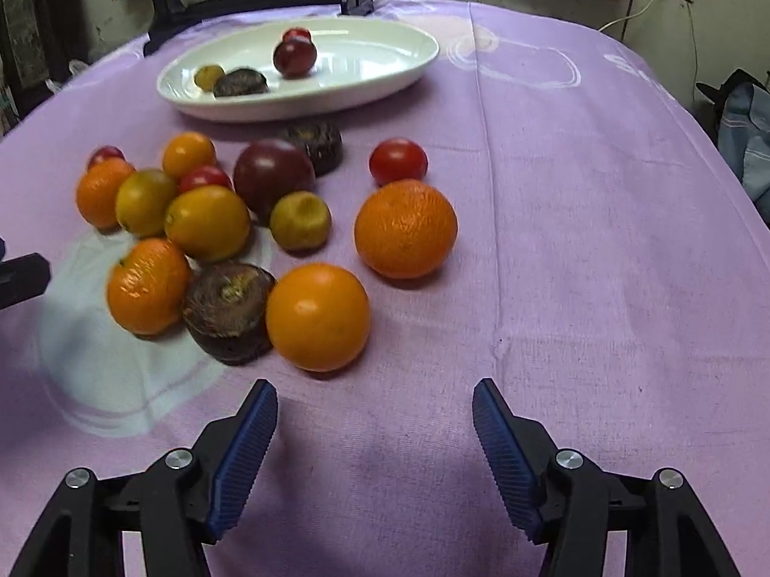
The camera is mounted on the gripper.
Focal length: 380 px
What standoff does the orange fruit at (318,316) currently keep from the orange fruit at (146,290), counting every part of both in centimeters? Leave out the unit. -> 4
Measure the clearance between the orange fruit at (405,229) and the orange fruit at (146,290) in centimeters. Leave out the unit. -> 7
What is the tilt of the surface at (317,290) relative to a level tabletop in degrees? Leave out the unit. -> 7
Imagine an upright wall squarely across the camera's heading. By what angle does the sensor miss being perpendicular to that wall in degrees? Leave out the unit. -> 36
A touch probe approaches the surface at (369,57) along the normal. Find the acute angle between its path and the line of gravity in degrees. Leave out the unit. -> 4
